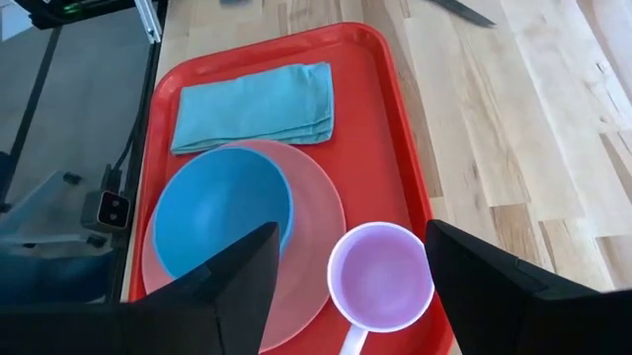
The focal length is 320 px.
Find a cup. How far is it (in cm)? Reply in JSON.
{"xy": [380, 285], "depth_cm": 28.8}
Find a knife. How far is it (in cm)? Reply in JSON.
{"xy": [468, 15], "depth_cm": 45.3}
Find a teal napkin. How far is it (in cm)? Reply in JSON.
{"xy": [271, 105], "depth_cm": 44.8}
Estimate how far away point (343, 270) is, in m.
0.28
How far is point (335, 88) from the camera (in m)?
0.45
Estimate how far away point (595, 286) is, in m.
0.31
